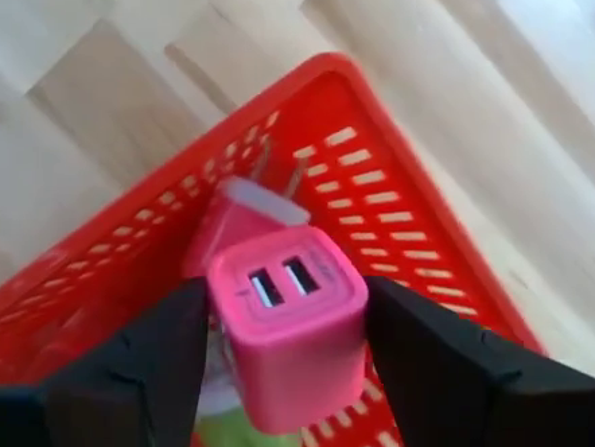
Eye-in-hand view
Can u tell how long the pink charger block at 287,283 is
about 4.5 cm
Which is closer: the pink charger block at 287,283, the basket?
the pink charger block
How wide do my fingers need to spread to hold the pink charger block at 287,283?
about 2.9 cm
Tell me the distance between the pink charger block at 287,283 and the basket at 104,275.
about 7.5 cm
